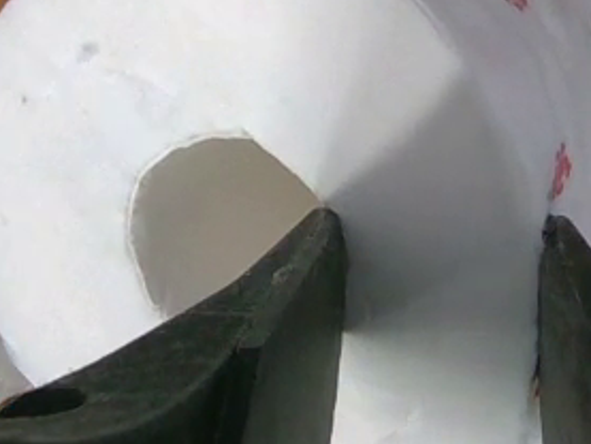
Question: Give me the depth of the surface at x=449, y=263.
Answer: about 135 mm

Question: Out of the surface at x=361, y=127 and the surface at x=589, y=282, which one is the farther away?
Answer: the surface at x=361, y=127

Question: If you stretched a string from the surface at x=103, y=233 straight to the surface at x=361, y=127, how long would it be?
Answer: about 52 mm

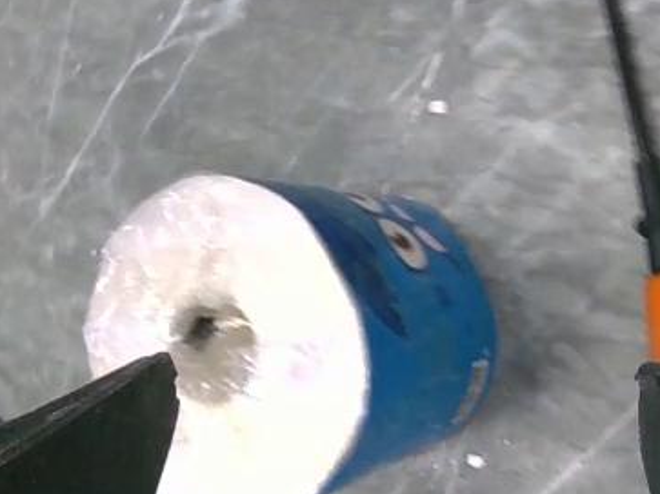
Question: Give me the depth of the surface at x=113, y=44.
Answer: about 427 mm

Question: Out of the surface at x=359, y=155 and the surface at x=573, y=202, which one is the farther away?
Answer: the surface at x=359, y=155

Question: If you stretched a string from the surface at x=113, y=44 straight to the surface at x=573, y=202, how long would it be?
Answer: about 260 mm

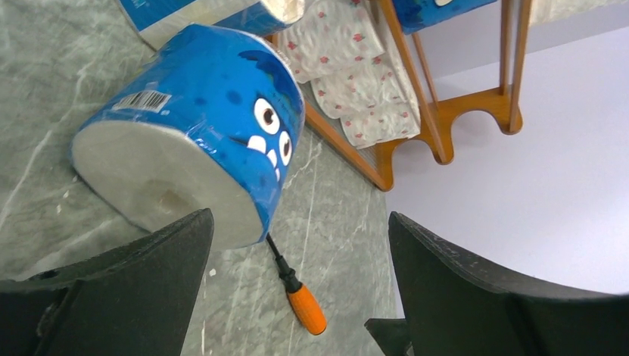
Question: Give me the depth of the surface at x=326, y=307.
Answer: about 444 mm

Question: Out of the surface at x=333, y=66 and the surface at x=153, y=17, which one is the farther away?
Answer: the surface at x=333, y=66

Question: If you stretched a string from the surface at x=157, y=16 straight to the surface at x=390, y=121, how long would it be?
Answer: about 379 mm

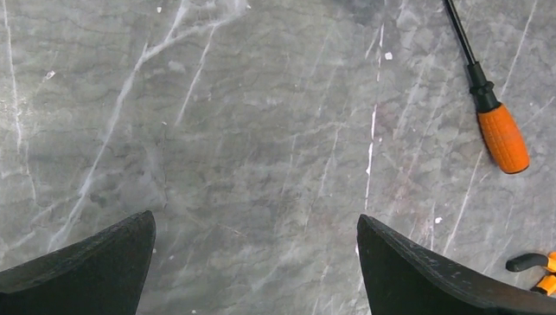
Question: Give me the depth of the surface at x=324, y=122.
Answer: about 251 mm

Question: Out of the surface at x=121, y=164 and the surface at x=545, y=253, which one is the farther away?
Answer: the surface at x=545, y=253

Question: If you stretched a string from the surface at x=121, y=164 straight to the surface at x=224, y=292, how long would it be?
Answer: about 95 mm

